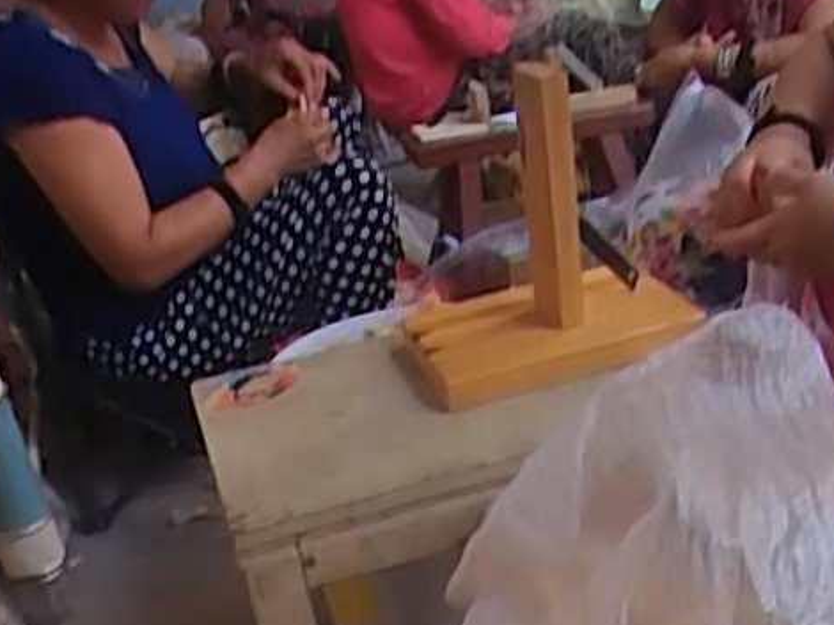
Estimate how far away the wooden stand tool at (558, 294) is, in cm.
85.7
